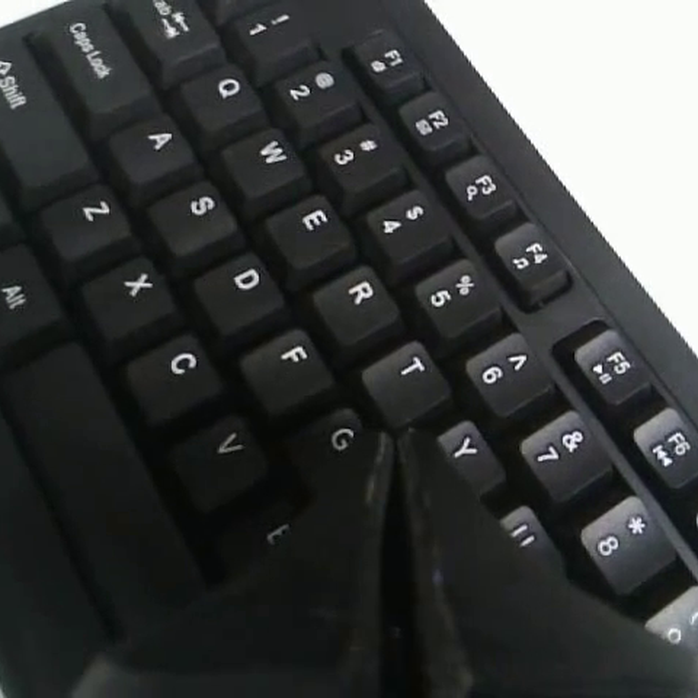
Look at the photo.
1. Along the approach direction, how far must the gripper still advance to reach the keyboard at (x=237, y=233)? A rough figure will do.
approx. 44 millimeters
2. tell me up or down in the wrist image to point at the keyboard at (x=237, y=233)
up
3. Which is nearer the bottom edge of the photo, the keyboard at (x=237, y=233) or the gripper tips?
the gripper tips
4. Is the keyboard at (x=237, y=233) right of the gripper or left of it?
left
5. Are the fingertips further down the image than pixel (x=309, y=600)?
no
